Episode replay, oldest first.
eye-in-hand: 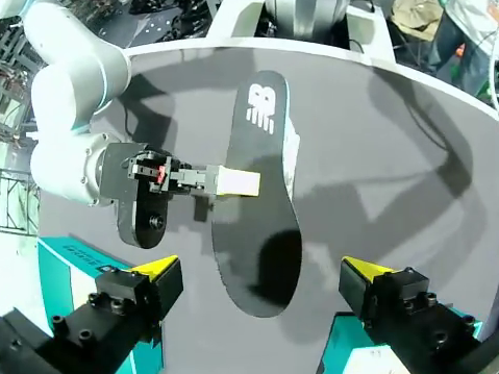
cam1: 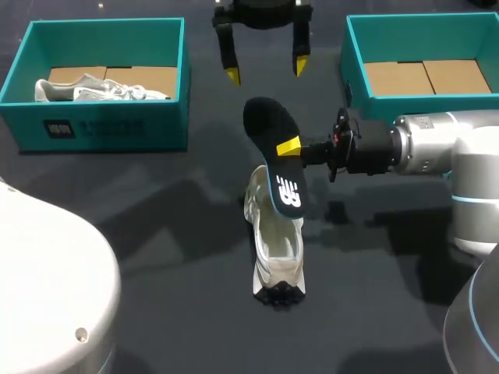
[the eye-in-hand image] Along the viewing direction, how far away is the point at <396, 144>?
42.4 centimeters
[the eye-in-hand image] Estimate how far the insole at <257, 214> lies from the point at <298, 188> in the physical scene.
25.0 centimeters
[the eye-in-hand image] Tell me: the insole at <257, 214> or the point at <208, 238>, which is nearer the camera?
The insole at <257, 214>
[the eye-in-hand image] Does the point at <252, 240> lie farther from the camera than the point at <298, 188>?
No
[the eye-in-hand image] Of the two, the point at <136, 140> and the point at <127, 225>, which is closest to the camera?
The point at <127, 225>
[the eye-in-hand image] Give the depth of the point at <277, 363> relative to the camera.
39.3 centimeters
